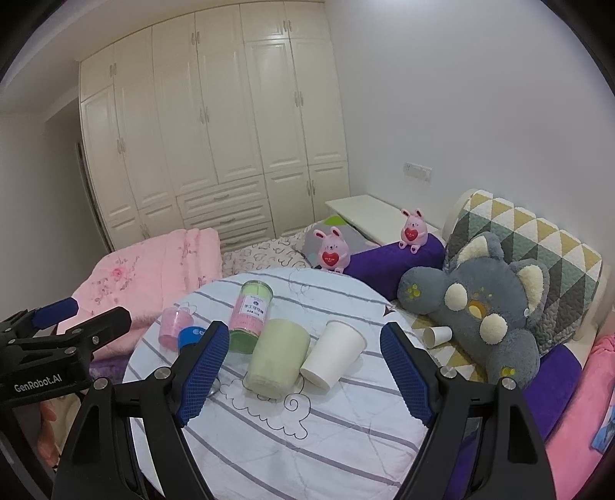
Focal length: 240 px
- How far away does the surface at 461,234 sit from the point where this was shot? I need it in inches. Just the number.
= 30.8
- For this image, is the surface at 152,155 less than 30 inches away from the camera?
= no
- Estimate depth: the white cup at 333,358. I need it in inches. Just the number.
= 11.7
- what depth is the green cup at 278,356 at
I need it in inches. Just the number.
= 11.9
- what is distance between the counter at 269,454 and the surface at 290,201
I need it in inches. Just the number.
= 79.8
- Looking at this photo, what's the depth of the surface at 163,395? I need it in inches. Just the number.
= 2.4
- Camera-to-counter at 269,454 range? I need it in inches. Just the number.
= 8.9
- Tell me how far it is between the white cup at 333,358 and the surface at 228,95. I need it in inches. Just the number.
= 78.9
